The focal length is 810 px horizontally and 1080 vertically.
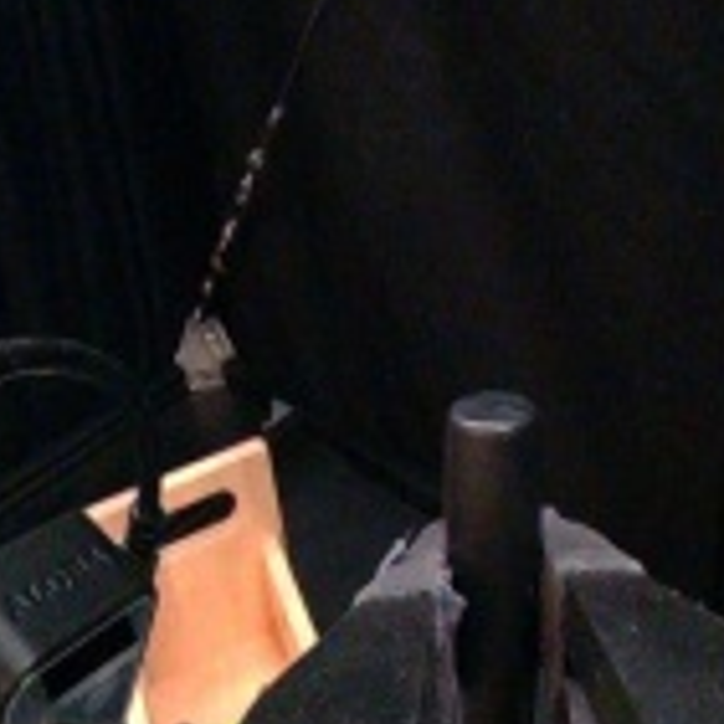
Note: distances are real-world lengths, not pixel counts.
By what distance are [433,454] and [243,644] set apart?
0.214 meters

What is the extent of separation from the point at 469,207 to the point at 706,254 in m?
0.193

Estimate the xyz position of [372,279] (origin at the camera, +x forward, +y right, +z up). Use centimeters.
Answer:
(72.7, 1.1, 5.3)

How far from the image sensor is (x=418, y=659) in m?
0.093

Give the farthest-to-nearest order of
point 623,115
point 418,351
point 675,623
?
point 418,351, point 623,115, point 675,623

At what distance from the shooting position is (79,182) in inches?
33.50

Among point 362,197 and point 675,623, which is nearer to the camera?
point 675,623

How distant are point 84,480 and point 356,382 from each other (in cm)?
29.4

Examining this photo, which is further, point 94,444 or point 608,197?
point 94,444

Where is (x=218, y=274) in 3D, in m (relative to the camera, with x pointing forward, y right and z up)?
(0.927, -0.156, 0.070)

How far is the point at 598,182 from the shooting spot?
1.702 feet

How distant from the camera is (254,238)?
85.0 cm

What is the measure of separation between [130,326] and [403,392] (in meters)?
0.344

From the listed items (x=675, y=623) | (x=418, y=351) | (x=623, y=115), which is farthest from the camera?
(x=418, y=351)

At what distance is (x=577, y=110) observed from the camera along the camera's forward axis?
51.6 centimetres

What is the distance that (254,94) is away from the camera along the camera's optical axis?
0.782 meters

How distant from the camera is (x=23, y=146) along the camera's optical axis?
32.24 inches

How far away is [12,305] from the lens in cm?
82.9

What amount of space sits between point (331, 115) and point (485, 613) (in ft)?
2.026

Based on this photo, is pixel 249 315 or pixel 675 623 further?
pixel 249 315

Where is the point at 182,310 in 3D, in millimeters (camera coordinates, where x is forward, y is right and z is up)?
(941, -199, 41)

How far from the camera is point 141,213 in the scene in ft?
2.929

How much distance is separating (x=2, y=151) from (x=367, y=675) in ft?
2.624
